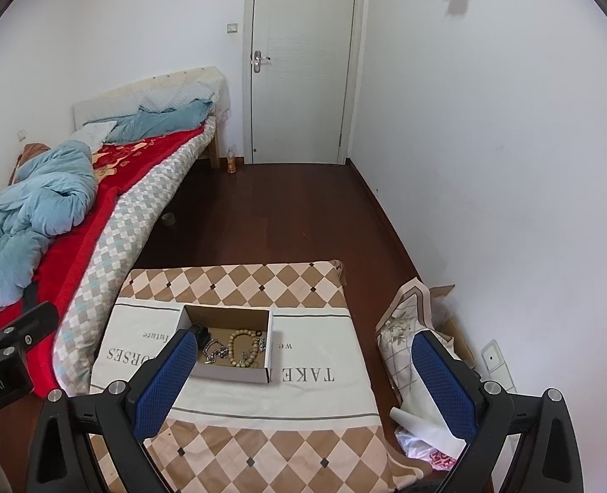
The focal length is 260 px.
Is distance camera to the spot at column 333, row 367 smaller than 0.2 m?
No
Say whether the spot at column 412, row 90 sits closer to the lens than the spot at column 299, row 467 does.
No
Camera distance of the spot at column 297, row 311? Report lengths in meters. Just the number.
0.549
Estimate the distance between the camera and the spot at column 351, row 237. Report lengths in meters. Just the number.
1.513
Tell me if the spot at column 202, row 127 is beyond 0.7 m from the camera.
Yes
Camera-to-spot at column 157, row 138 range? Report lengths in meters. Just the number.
1.445
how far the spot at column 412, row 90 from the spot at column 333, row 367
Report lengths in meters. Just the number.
1.318
